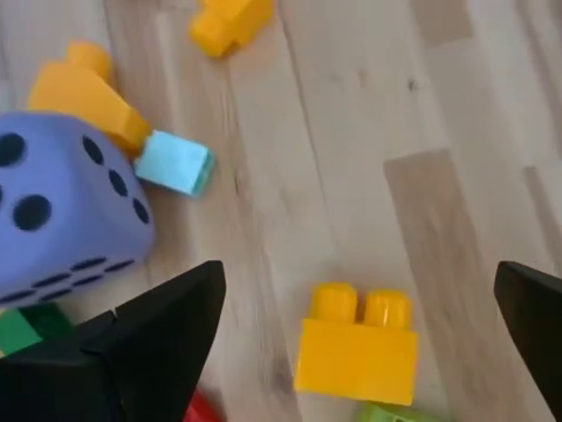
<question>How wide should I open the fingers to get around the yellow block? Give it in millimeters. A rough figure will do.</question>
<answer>64 mm</answer>
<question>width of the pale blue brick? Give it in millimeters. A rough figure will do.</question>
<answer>43 mm</answer>
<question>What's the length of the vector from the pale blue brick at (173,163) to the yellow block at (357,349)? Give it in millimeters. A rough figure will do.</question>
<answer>157 mm</answer>
